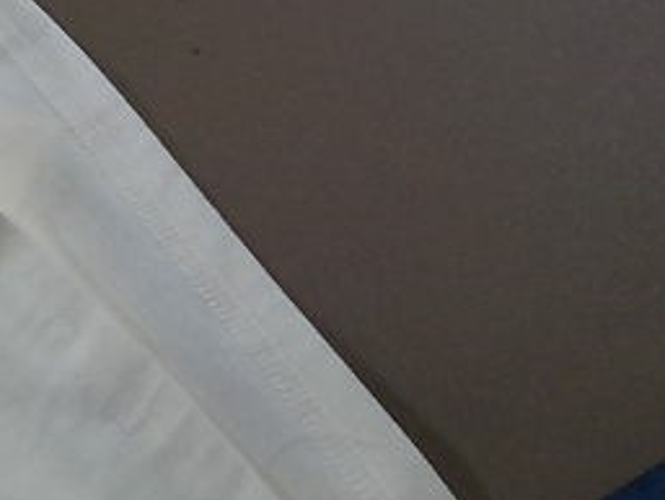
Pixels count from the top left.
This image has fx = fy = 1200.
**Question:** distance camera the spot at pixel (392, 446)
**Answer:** It's roughly 11.7 inches from the lens.

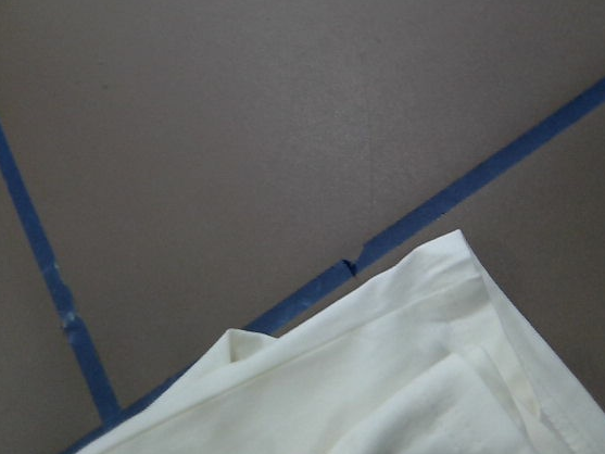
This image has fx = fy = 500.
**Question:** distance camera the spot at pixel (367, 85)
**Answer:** It's roughly 10.7 inches from the lens.

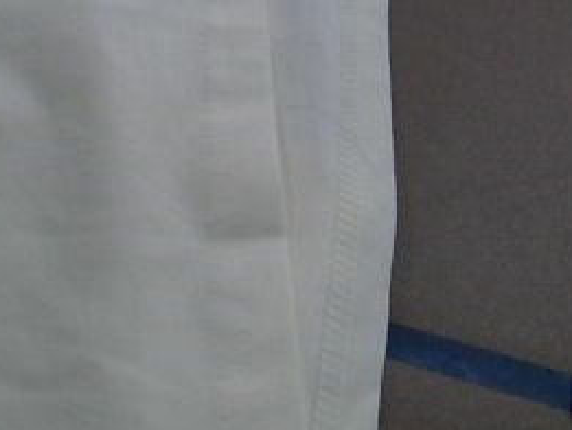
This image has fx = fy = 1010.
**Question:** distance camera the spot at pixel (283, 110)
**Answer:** It's roughly 11.3 inches from the lens.

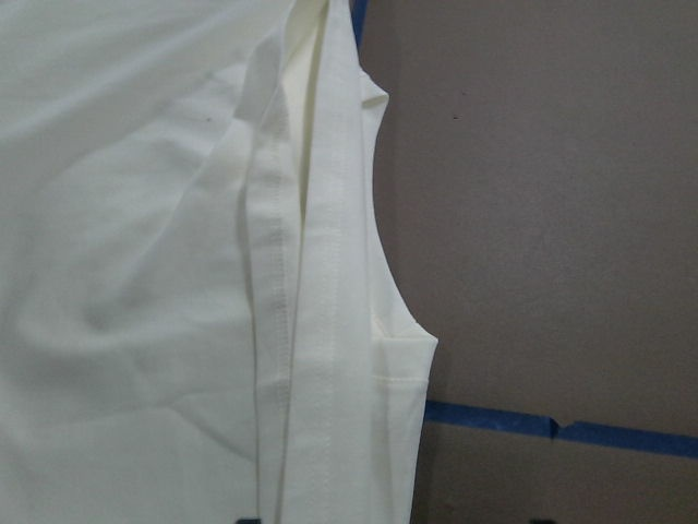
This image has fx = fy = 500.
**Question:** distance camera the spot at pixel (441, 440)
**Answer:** It's roughly 9.5 inches from the lens.

